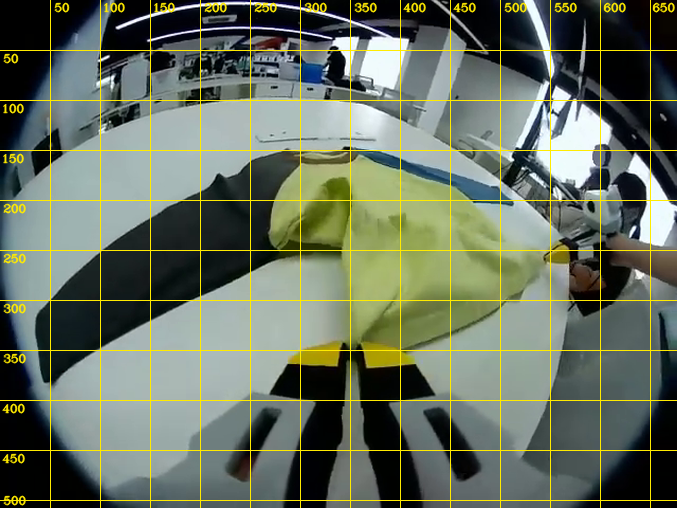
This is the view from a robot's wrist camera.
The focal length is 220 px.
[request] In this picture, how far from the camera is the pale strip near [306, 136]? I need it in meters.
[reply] 0.429 m
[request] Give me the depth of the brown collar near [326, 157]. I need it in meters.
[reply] 0.347 m
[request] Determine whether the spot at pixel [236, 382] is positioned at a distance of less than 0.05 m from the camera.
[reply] no
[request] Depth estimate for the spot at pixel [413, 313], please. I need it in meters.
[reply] 0.147 m
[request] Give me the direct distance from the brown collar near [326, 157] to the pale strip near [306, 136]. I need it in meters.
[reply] 0.132 m
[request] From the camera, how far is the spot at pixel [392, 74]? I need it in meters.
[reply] 3.937 m
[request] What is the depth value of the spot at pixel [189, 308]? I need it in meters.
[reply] 0.131 m
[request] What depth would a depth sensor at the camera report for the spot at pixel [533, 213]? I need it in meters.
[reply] 0.519 m
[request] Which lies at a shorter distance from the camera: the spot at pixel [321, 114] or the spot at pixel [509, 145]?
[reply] the spot at pixel [321, 114]
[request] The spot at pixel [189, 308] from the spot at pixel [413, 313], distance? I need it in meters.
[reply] 0.165 m
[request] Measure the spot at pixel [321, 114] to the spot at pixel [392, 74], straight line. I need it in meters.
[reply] 5.001 m
